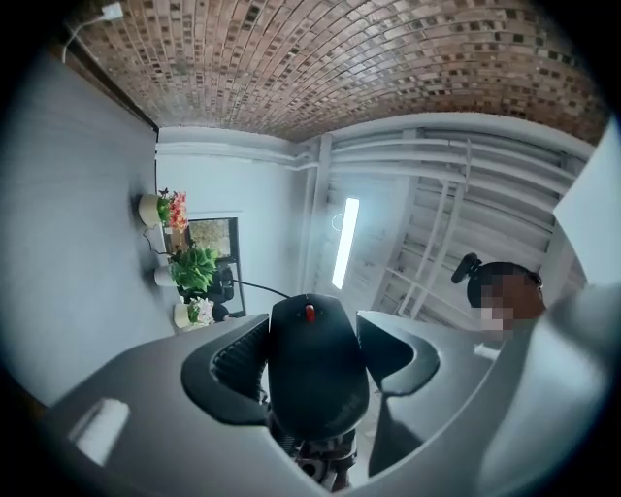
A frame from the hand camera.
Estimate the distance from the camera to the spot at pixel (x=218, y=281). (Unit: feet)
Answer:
5.8 feet
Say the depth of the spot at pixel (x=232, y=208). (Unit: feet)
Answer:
7.3 feet
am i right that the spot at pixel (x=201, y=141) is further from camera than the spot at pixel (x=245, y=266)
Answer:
no
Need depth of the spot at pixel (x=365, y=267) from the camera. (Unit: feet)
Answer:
7.4 feet
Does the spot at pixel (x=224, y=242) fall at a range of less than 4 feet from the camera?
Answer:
no
